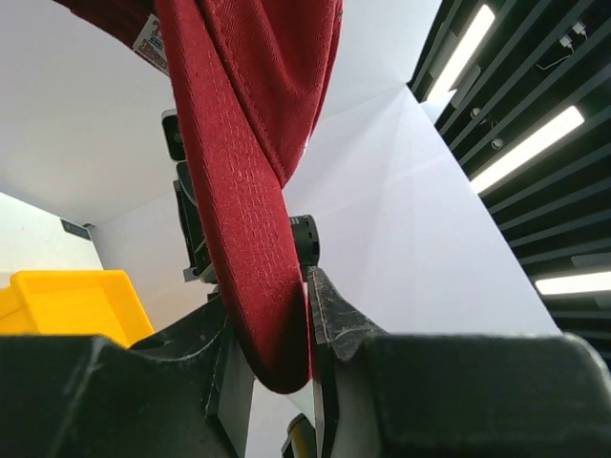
Quick one: depth of the spot at pixel (280, 101)? (Unit: inches) 4.9 inches
Can you tell how far the spot at pixel (250, 37) is from the camera? (Unit: inches) 4.4 inches
Along the viewing direction, how far away is the spot at pixel (291, 345)? (Unit: inches) 4.5 inches
Compute the norm of the vector from the spot at pixel (250, 37) to the spot at pixel (280, 101). (Unit: inches) 0.9 inches
